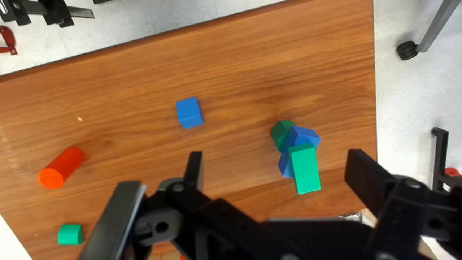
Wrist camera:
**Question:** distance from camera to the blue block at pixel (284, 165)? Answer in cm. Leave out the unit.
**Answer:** 33.6

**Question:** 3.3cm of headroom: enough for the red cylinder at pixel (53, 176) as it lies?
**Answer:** no

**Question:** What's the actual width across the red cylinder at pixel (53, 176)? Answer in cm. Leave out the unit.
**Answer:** 2.7

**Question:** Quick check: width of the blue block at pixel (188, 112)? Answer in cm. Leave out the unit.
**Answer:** 3.1

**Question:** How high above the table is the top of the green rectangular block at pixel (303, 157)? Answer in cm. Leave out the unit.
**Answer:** 8.5

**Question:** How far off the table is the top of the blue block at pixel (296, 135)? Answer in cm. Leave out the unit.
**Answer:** 6.7

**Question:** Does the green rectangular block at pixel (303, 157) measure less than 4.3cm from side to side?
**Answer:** yes

